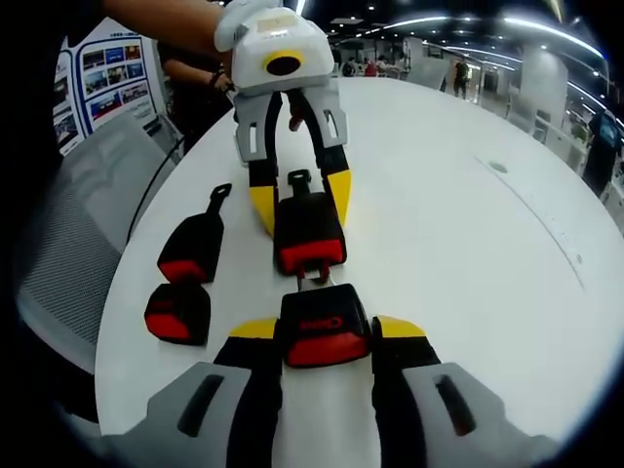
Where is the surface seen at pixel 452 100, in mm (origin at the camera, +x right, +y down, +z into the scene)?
(620, -593, 655)

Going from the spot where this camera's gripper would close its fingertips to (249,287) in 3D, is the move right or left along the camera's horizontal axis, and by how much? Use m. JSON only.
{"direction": "left", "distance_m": 0.058}

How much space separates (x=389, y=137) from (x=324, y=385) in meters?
0.36

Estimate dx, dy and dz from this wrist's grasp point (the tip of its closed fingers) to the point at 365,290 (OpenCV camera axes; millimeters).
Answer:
(30, -19, 16)

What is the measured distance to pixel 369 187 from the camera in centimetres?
22.3

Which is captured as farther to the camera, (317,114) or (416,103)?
(416,103)

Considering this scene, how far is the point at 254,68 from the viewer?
0.11 meters

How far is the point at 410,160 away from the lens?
0.26 meters

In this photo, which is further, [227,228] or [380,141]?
[380,141]

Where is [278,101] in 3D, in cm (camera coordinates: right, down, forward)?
(-3.6, -11.6, 15.9)

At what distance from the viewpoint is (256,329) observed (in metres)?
0.09

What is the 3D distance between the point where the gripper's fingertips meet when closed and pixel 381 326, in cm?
4.4

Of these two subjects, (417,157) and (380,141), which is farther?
(380,141)

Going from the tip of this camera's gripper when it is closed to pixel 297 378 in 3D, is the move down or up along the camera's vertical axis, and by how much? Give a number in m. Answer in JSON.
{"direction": "down", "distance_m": 0.030}

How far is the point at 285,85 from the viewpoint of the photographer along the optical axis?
0.439 feet

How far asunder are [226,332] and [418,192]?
230 mm

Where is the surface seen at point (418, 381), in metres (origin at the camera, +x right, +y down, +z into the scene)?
(0.033, 0.050, 0.048)

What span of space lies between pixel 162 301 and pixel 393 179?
26.1cm

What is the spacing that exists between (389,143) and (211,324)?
13.35 inches

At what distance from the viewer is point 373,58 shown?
384.2cm

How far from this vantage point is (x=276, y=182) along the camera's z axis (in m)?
0.17

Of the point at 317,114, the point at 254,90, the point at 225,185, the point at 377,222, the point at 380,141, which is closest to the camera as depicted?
the point at 254,90

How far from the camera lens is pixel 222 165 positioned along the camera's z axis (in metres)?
0.32

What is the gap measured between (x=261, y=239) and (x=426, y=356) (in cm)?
16.1

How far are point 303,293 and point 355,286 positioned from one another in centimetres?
4.1

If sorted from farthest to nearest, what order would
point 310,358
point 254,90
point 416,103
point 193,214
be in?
point 416,103 → point 193,214 → point 254,90 → point 310,358

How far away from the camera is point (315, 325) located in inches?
4.01
